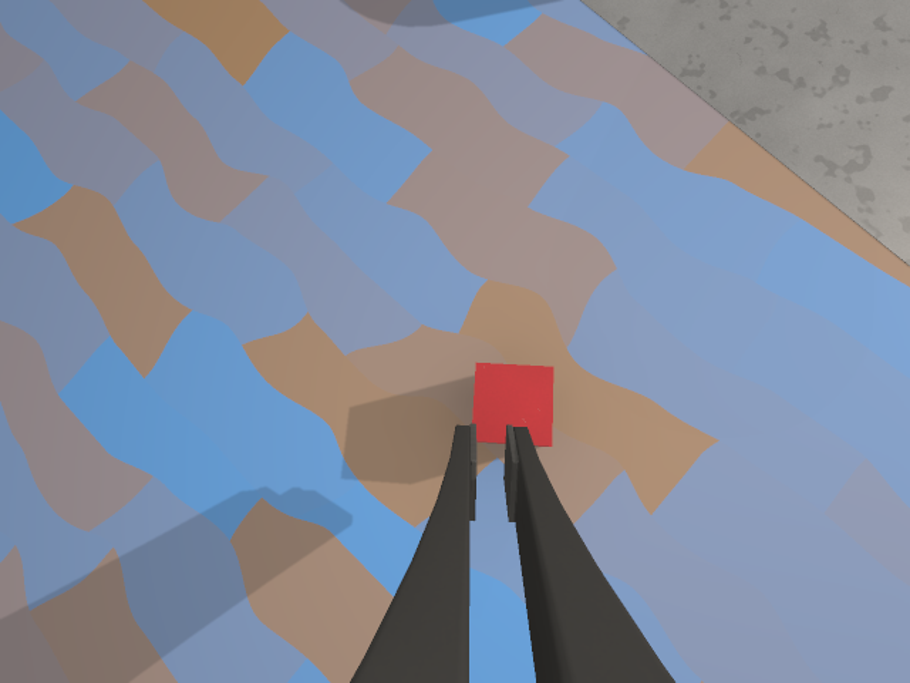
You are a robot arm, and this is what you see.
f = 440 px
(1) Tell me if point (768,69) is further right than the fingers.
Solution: Yes.
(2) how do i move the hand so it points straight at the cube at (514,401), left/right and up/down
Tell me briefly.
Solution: Approximately 0.7 centimeters right and 0.8 centimeters up.
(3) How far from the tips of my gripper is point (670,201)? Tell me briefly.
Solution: approx 11.7 centimeters
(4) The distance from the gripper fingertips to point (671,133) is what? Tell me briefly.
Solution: The gap is 14.2 centimeters.
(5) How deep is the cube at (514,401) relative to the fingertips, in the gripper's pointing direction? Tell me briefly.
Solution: 1.4 centimeters in the pointing direction.
